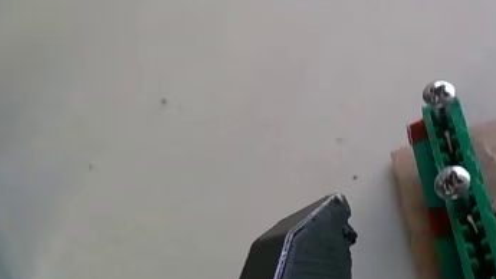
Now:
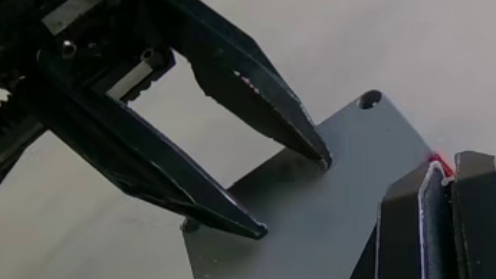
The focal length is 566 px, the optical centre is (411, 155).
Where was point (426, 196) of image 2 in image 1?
on the gripper
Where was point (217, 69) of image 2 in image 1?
out of view
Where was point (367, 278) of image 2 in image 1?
on the gripper
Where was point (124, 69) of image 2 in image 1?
out of view
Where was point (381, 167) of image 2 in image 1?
out of view
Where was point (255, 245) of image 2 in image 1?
out of view
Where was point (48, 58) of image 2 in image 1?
out of view
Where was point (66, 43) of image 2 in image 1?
out of view
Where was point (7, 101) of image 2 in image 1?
out of view
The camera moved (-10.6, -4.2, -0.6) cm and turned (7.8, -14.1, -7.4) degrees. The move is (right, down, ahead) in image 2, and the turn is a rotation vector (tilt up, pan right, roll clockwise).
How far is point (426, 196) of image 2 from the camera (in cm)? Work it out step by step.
Match in image 1: it moves with the camera, so can't triangulate
Depth by eye ≈ 8.2 cm
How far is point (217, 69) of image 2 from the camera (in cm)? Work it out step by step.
Match in image 1: out of view, so can't triangulate
Depth by eye ≈ 16.0 cm
